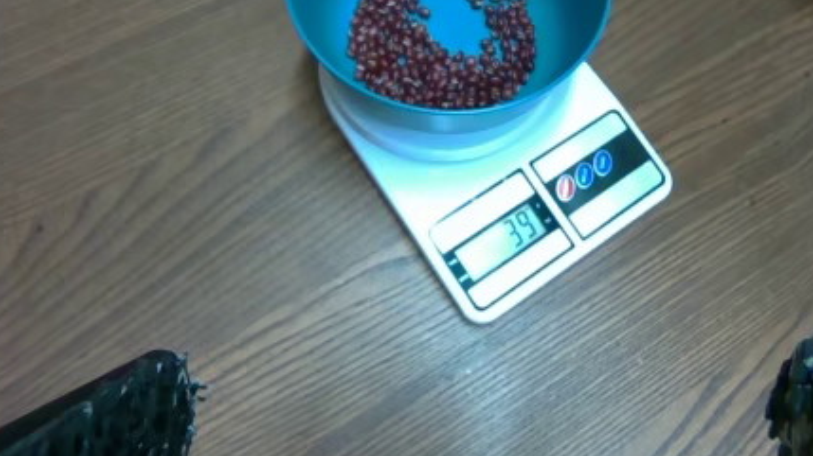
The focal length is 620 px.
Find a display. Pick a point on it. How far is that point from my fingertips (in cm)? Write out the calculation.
Where the fingertips would meet: pixel (486, 387), depth ≈ 9.5 cm
Display: pixel (516, 231), depth ≈ 35.2 cm
Forward = object depth − fingertip depth = 35.2 − 9.5 = 25.7 cm
Right of the fingertips ≈ 1.5 cm
Down from the fingertips ≈ 0.2 cm
Straight-line distance = √(forward² + right² + down²) = √(25.7² + 1.5² + 0.2²) = 25.7 cm
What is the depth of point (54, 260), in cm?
34.0
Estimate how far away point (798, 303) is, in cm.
37.3
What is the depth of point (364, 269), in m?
0.354
